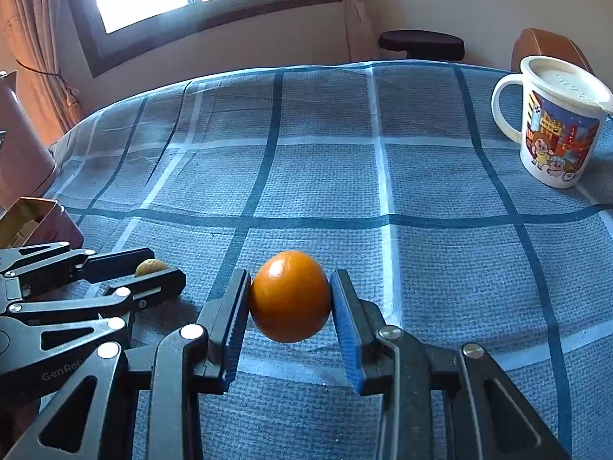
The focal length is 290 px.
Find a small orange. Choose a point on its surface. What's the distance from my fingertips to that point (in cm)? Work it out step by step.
Where the fingertips would meet: at (290, 282), depth: about 12.9 cm
Small orange: at (290, 293), depth: about 10.4 cm
Forward = object depth - fingertip depth = 10.4 - 12.9 = -2.5 cm
Right of the fingertips: about 0.0 cm
Down from the fingertips: about -0.3 cm
Total distance = sqrt(forward^2 + right^2 + down^2) = sqrt((-2.5)^2 + 0.0^2 + (-0.3)^2) = 2.5 cm
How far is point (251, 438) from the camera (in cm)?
9.8
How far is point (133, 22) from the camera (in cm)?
96.1
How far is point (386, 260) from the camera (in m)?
0.159
